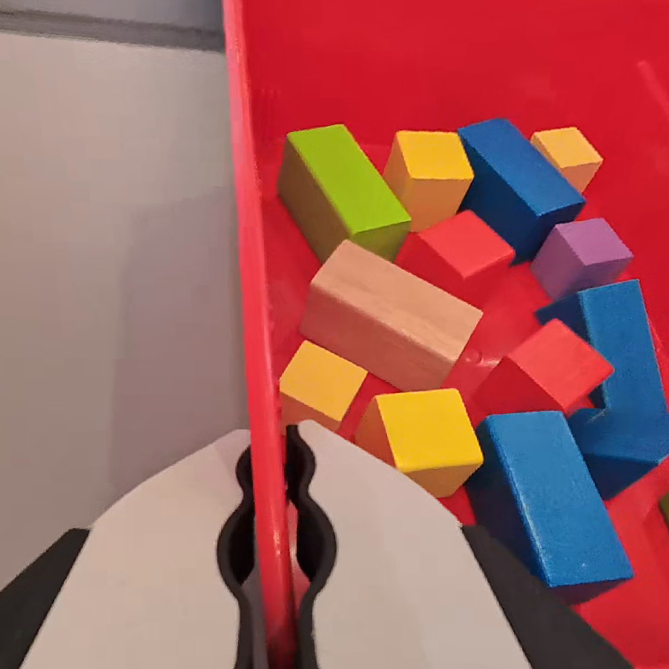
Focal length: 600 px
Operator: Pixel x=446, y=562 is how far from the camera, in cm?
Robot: I'd estimate 8.4 cm.
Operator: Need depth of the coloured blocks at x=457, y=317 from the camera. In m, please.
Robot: Somewhere near 0.230 m.
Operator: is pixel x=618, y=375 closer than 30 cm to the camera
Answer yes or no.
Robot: yes
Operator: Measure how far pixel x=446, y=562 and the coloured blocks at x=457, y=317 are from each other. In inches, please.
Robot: Roughly 6.0 in.
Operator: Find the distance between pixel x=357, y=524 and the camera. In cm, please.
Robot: Looks like 9.2 cm.
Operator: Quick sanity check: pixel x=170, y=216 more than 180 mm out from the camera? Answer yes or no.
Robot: yes
